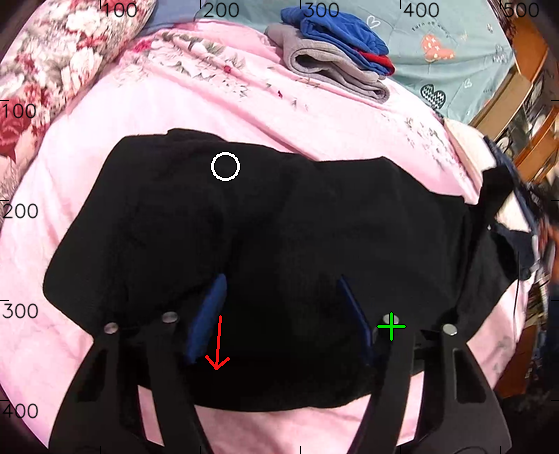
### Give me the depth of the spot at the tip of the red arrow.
about 3.7 inches

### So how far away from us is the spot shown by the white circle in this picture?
about 4.8 inches

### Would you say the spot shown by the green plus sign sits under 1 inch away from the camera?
no

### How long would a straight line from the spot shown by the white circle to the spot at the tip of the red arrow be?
about 4.6 inches

